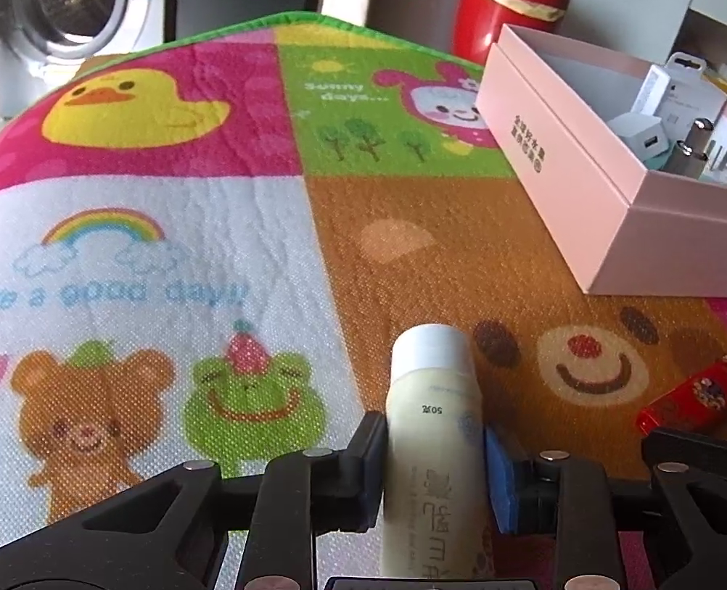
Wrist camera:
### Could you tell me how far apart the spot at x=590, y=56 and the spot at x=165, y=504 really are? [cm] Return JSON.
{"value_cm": 38.8}

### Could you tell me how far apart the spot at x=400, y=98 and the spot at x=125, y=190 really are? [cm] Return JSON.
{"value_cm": 20.1}

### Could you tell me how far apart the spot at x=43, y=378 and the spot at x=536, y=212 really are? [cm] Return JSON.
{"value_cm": 24.5}

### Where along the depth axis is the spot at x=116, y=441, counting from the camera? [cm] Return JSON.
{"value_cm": 15.0}

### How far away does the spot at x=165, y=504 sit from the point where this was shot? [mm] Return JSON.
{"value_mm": 86}

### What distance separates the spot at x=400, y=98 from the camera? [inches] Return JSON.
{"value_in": 14.1}

